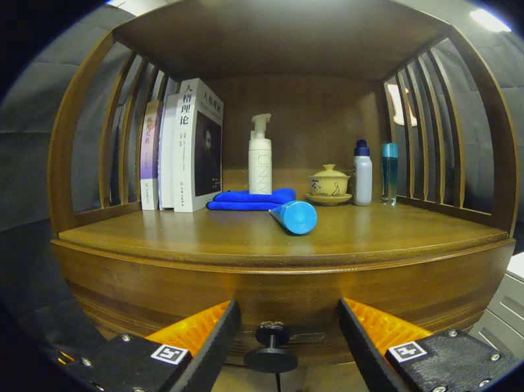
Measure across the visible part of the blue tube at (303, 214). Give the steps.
True size ≈ 3.6 cm
Edges: (280, 224), (316, 210)
Size in the image = √((316 − 280)² + (224 − 210)²) = 39 px
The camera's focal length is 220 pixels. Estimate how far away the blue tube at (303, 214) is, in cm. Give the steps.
Distance from the camera = focal length × true size / size in the image = 220 × 3.6 / 39 = 20.3 cm
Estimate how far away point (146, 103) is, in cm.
30.0
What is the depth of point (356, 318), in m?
0.110
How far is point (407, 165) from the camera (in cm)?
38.9
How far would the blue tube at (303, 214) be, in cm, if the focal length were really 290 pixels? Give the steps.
Distance from the camera = focal length × true size / size in the image = 290 × 3.6 / 39 = 26.8 cm
